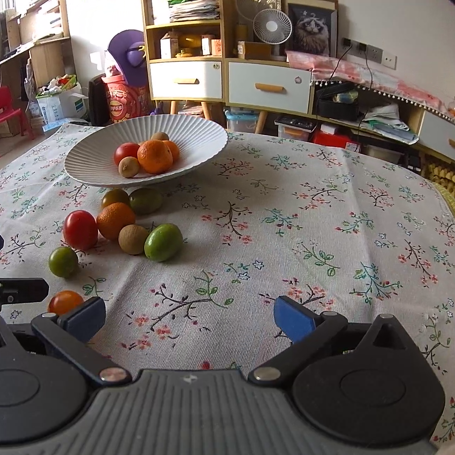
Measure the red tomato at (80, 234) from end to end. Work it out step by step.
Real size ≈ 3.7 cm
Edges: (80, 209), (80, 250)
Apparent size = 250 - 209 = 41 px
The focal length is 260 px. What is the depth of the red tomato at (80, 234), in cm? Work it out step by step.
Distance from the camera = focal length × real size / apparent size = 260 × 3.7 / 41 = 23.5 cm
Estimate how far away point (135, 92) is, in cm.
126.1
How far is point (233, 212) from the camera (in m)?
0.257
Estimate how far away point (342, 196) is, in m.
0.266
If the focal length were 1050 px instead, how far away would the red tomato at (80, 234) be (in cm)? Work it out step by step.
Distance from the camera = focal length × real size / apparent size = 1050 × 3.7 / 41 = 94.8 cm
